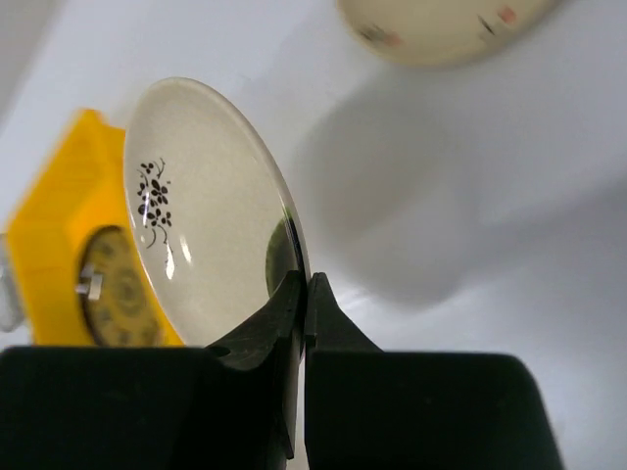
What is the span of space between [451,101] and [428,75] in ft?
0.08

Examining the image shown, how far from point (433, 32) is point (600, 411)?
0.802 ft

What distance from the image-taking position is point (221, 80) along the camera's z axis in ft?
1.14

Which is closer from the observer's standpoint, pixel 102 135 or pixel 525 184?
pixel 525 184

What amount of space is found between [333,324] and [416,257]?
18.0 centimetres

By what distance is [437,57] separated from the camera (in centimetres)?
23.9

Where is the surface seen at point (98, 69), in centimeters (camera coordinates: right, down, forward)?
(-26.7, -19.5, 45.3)

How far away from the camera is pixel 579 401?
21.5 centimetres

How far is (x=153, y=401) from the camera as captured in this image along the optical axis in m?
0.03

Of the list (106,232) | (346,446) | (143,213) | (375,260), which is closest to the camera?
(346,446)

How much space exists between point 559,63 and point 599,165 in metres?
0.06

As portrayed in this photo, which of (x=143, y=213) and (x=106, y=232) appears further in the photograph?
(x=106, y=232)

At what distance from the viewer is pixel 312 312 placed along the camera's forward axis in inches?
3.94

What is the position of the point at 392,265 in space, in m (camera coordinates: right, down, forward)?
(0.049, 0.024, 0.270)

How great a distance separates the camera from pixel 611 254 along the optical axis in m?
0.20

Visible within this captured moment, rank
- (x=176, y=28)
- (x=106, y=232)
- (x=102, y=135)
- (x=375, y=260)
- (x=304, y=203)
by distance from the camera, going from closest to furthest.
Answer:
(x=375, y=260) < (x=304, y=203) < (x=102, y=135) < (x=176, y=28) < (x=106, y=232)

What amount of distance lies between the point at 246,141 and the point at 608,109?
7.49 inches

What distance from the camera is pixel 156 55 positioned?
15.54 inches

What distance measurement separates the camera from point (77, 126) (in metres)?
0.36

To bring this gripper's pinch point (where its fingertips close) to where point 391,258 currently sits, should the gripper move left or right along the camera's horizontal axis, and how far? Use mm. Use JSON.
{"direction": "right", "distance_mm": 54}

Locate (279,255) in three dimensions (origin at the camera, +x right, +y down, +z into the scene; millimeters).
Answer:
(-18, 10, 164)

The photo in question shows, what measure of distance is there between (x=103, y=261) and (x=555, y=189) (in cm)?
43.8

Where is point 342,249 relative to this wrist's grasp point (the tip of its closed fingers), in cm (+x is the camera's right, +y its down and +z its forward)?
(2.1, -0.6, 14.2)

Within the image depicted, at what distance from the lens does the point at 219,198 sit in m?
0.19

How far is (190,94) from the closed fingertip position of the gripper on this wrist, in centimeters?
9.7

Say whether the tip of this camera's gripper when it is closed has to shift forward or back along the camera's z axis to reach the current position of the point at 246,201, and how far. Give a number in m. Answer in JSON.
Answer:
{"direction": "forward", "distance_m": 0.025}

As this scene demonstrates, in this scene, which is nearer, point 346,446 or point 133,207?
point 346,446
